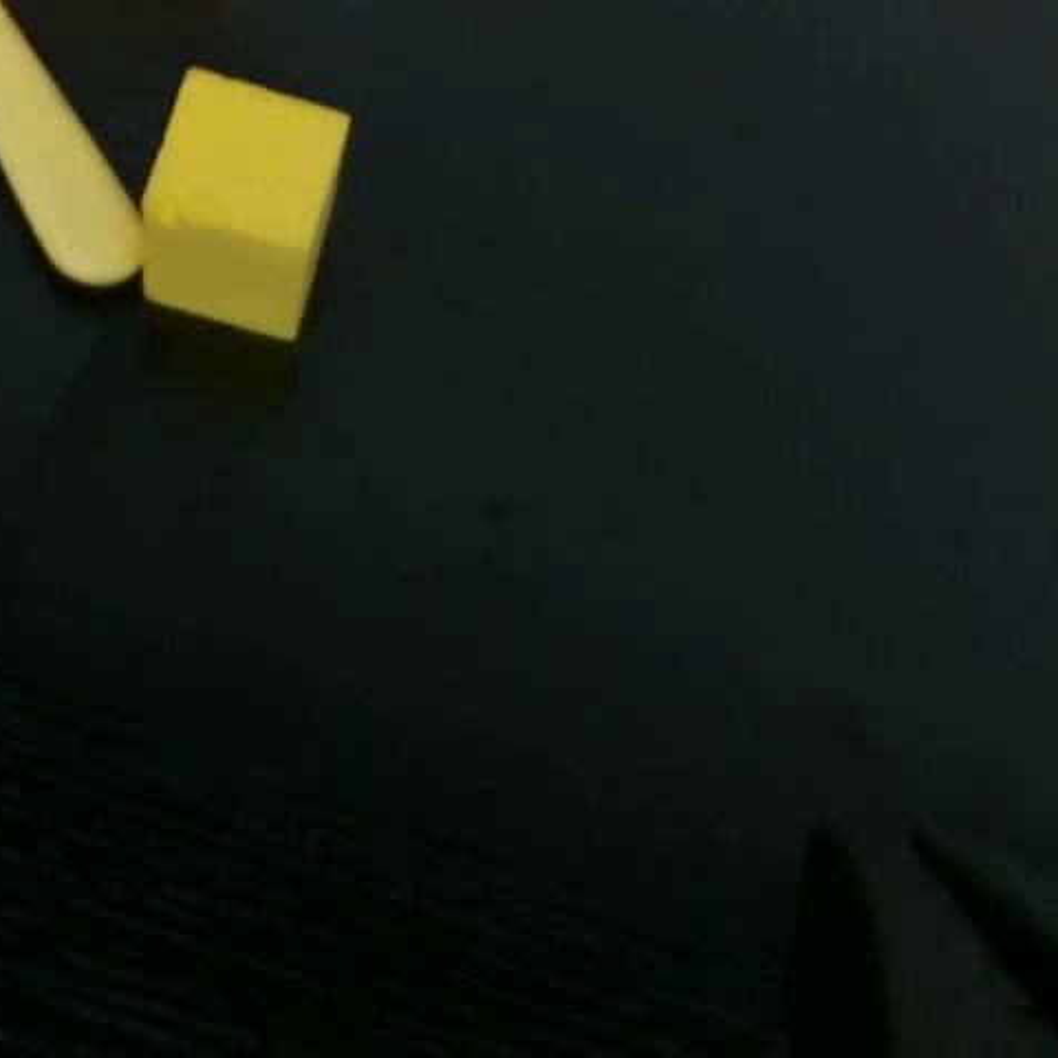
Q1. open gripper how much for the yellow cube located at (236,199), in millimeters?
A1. About 36 mm across.

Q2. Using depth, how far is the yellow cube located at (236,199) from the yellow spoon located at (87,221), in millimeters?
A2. About 45 mm apart.

